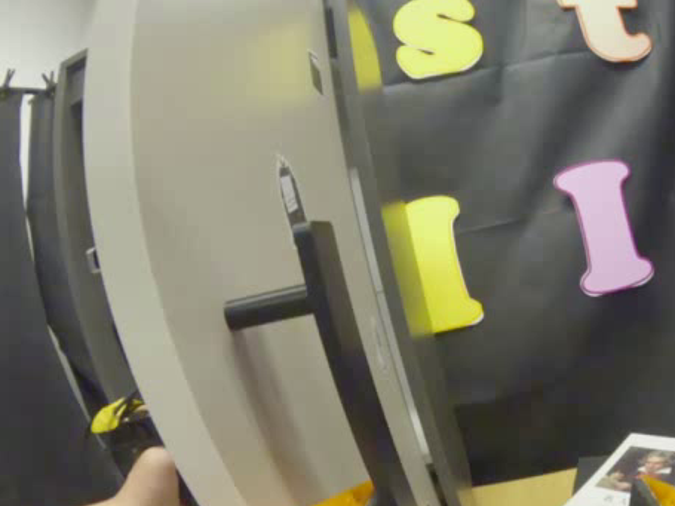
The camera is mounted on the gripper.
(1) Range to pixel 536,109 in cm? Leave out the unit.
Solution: 87.9
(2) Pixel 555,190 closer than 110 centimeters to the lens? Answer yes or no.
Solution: yes
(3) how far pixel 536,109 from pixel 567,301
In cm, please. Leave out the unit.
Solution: 45.8
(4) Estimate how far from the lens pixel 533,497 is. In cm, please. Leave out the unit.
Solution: 62.2
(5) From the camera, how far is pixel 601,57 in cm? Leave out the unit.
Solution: 83.1
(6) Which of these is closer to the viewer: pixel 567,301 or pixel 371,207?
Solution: pixel 371,207
